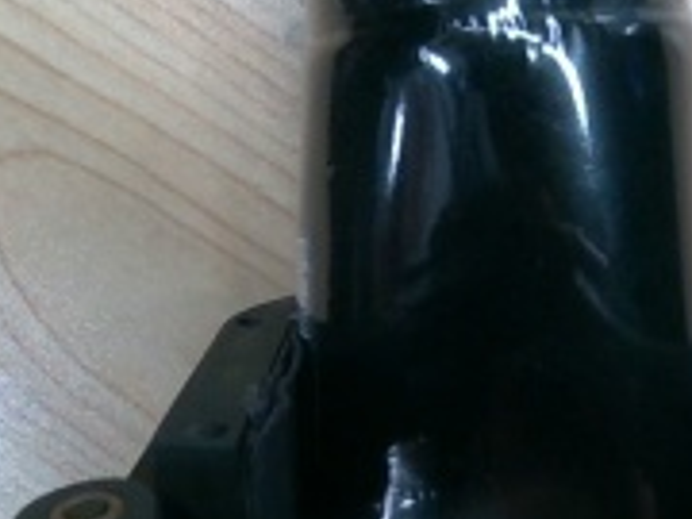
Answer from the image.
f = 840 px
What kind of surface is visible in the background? A light wood-grain surface.
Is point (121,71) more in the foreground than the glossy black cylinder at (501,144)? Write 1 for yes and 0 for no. 0
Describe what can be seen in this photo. A large, glossy black object with paler edges fills much of the right side of the view. Dark mechanical parts, probably part of the gripper, are at the lower left. Pale wood grain shows behind them, and the image is rather blurry.
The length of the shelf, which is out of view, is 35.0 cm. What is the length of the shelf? The shelf is 35.0 cm long.
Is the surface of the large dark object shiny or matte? It is shiny, with bright reflections showing on it.
